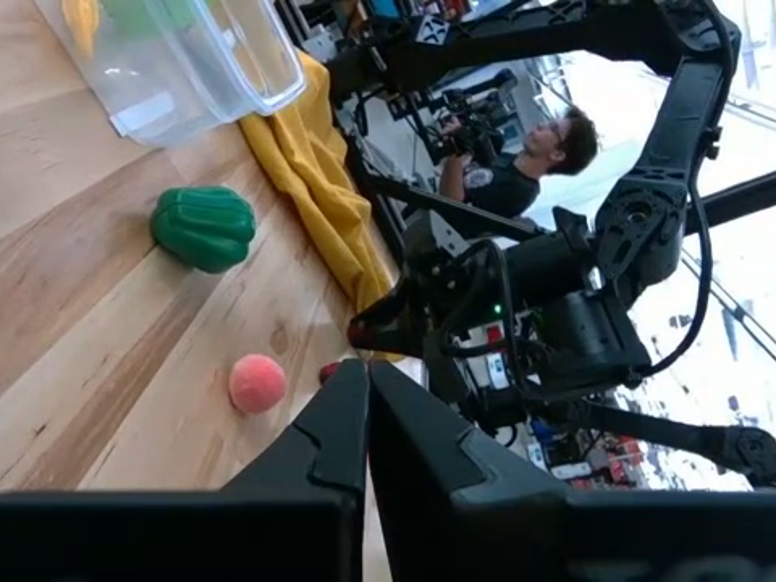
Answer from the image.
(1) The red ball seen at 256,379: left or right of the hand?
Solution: left
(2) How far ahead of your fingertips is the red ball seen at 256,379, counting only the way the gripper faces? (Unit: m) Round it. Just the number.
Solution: 0.17
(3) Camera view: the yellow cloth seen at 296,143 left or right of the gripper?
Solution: left
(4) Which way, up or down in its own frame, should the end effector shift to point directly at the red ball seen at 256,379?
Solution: down
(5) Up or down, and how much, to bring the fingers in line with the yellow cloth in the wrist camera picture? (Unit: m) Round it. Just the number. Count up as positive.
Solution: 0.02
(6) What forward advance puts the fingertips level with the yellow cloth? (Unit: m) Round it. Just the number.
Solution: 0.43
